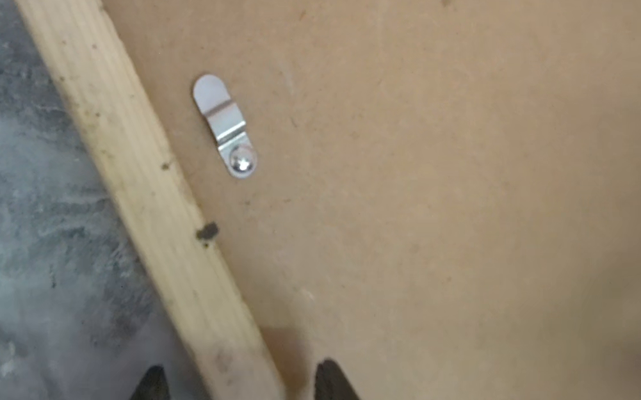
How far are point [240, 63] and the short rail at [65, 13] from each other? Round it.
Roughly 4cm.
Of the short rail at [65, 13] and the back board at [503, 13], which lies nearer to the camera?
The short rail.
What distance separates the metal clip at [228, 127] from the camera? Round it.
Around 9cm.
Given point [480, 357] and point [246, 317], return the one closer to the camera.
Point [246, 317] is closest.
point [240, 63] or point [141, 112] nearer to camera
Looks like point [141, 112].
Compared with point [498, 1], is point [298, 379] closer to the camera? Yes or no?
Yes.
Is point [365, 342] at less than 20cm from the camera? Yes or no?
Yes.
